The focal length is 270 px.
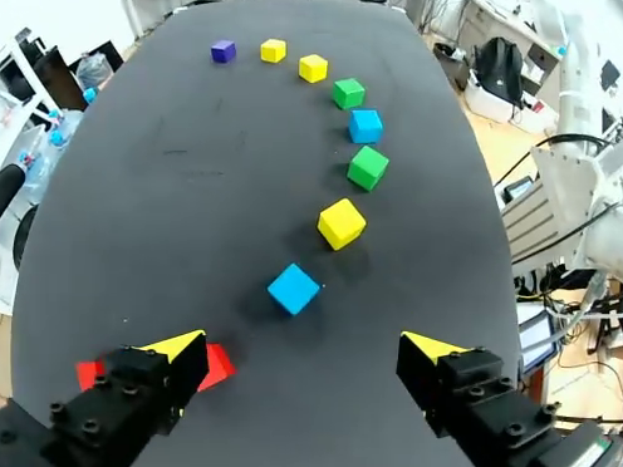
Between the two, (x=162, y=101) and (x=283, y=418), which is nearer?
(x=283, y=418)

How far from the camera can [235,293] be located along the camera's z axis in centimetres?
22.9

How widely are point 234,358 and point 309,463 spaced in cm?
12.3

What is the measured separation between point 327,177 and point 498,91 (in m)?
1.83

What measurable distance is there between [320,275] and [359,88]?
0.24 metres

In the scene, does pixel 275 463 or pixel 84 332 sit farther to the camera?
pixel 84 332

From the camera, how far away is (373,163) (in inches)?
10.09

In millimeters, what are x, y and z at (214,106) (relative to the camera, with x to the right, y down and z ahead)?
(-134, -180, 322)

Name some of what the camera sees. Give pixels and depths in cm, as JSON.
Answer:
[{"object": "green cube", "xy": [367, 167], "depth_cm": 25.4}, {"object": "red cube", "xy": [216, 365], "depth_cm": 17.6}, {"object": "purple cube", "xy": [221, 52], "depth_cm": 34.8}, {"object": "yellow cube", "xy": [341, 225], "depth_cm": 22.7}]

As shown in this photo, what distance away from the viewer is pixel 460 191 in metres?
0.29

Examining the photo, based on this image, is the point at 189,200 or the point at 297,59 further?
the point at 297,59

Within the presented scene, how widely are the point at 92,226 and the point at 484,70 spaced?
2.06 metres

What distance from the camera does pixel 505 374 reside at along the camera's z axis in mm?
204

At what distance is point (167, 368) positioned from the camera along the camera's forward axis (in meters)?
0.07

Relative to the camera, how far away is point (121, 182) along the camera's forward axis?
0.27m

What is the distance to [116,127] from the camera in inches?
12.11

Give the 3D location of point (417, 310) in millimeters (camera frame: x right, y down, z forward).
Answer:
(102, 73, 231)

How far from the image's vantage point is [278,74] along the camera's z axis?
0.36m
